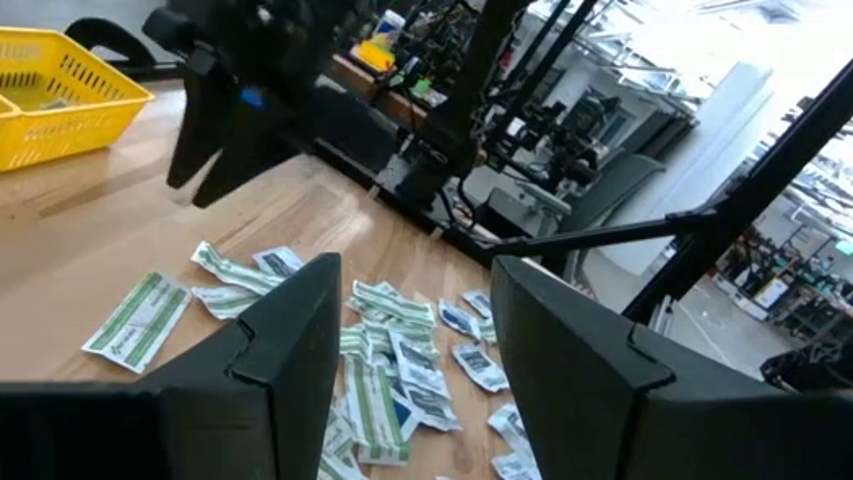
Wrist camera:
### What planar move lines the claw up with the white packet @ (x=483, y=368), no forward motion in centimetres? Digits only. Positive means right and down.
[+9.7, +27.0]

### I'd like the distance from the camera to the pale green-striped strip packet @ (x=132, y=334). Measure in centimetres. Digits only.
30.7

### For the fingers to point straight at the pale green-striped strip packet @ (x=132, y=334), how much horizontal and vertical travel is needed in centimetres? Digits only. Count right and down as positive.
[-14.9, +12.7]

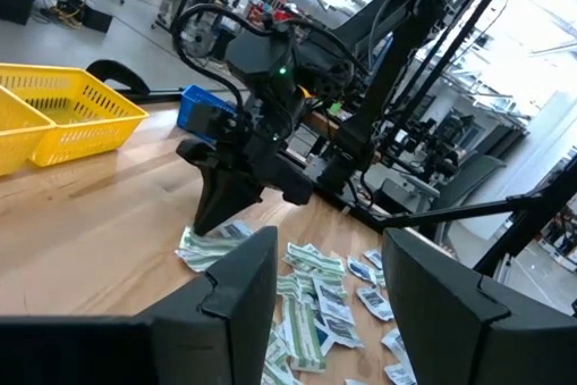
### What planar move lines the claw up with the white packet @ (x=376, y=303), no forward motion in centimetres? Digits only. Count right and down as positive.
[+9.7, +26.6]

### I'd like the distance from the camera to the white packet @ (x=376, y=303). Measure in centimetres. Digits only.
49.6

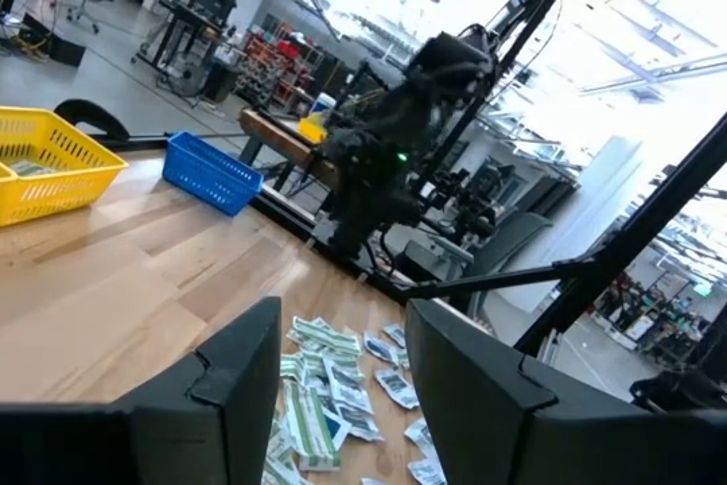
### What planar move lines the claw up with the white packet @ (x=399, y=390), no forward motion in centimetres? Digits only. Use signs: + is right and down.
[+9.6, +26.6]

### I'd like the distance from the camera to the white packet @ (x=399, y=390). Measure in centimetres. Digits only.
49.4

